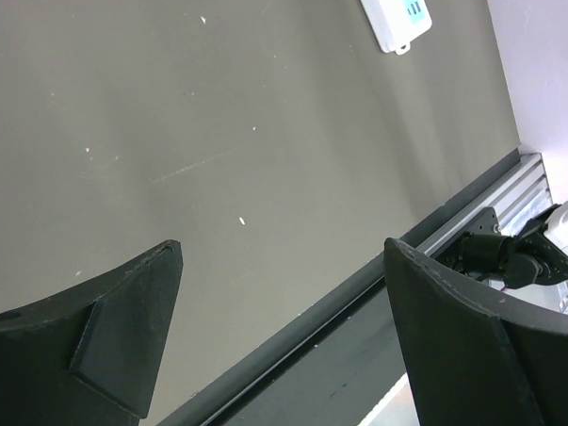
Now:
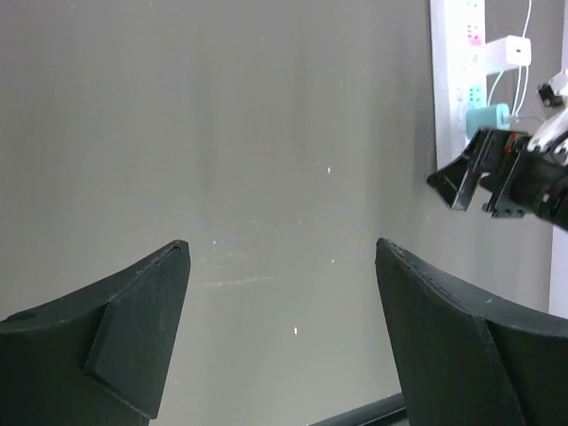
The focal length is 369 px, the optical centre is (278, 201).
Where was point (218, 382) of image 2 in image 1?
hidden
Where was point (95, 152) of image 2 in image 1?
out of view
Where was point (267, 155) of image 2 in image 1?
[108, 19]
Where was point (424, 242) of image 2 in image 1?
[356, 76]
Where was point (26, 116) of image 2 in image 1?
out of view
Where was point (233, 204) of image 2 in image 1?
[90, 96]
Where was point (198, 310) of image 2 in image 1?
[105, 237]
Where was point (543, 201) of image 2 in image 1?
moved
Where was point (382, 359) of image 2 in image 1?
[357, 218]
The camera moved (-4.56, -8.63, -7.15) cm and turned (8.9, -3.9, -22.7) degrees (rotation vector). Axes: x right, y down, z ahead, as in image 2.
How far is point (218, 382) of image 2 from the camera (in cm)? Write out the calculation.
In image 1: hidden, so can't triangulate
Depth: about 37.6 cm
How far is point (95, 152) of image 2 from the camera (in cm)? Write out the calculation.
In image 1: out of view, so can't triangulate
Depth: about 31.1 cm
